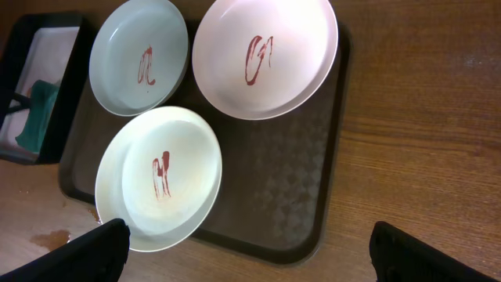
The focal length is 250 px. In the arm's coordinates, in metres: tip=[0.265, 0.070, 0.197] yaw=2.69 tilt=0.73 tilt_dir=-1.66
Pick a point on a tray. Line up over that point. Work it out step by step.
Tray: at (290, 197)
Where the gripper would land: (304, 214)
Offset right in the image ≈ -0.016 m
Offset up in the image ≈ 0.019 m
Image right, in the arm's axes = (cos(yaw), sin(yaw)) = (cos(2.69), sin(2.69)) = (-0.900, 0.436)
Image up, in the arm's axes = (-sin(yaw), cos(yaw)) = (-0.436, -0.900)
Move = offset right × image right + offset up × image up = -0.016 × (-0.900, 0.436) + 0.019 × (-0.436, -0.900) = (0.006, -0.024) m
Target = tip + move = (0.265, 0.070) + (0.006, -0.024) = (0.271, 0.046) m
Distance to move = √(0.006² + (-0.024)²) = 0.025 m
Lined up to begin with (within 0.02 m)? 0.025 ≥ 0.02, so no
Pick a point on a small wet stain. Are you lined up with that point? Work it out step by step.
Small wet stain: at (55, 236)
Where the gripper would land: (304, 214)
Offset right in the image ≈ -0.384 m
Offset up in the image ≈ -0.041 m
Image right, in the arm's axes = (cos(yaw), sin(yaw)) = (cos(2.69), sin(2.69)) = (-0.900, 0.436)
Image up, in the arm's axes = (-sin(yaw), cos(yaw)) = (-0.436, -0.900)
Move = offset right × image right + offset up × image up = -0.384 × (-0.900, 0.436) + (-0.041) × (-0.436, -0.900) = (0.363, -0.131) m
Target = tip + move = (0.265, 0.070) + (0.363, -0.131) = (0.628, -0.061) m
Distance to move = √(0.363² + (-0.131)²) = 0.386 m
Lined up (within 0.02 m)? 0.386 ≥ 0.02, so no
